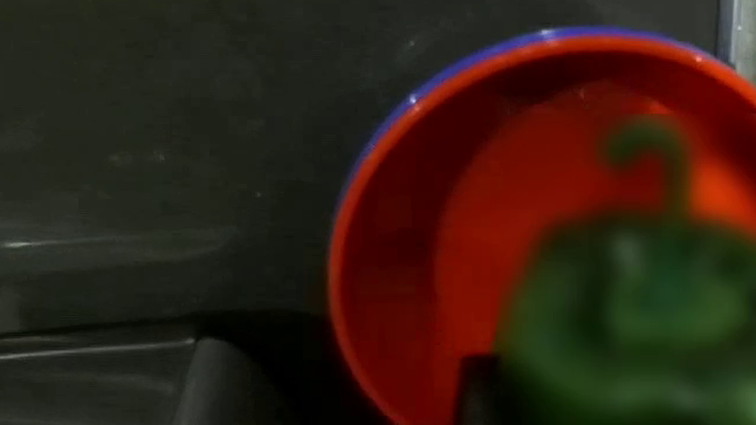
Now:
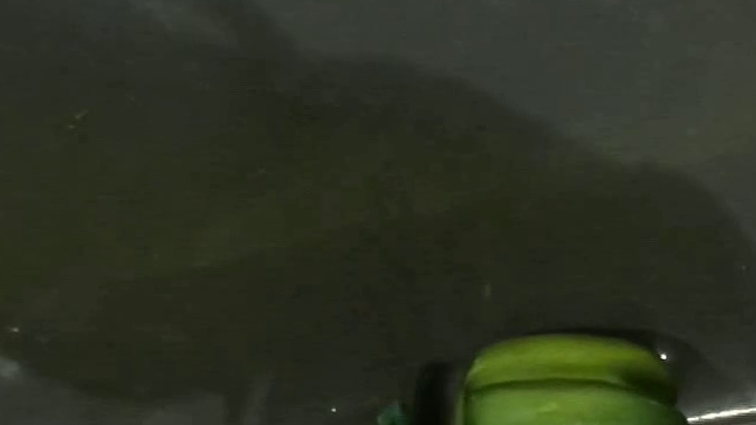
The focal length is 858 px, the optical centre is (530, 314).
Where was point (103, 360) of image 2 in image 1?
out of view
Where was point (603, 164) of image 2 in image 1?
out of view
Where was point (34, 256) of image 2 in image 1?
out of view
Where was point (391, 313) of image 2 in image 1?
out of view
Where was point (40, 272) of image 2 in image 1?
out of view
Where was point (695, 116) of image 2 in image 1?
out of view
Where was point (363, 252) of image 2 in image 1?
out of view
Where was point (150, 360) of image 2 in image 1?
out of view
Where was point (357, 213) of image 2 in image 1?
out of view
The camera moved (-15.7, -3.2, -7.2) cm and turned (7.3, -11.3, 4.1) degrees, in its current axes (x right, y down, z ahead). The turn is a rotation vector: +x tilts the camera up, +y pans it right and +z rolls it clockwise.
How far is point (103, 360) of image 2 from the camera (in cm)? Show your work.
Same point in image 1: out of view, so can't triangulate
Depth ≈ 35.8 cm
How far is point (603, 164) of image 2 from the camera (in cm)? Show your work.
Same point in image 1: out of view, so can't triangulate
Depth ≈ 32.2 cm
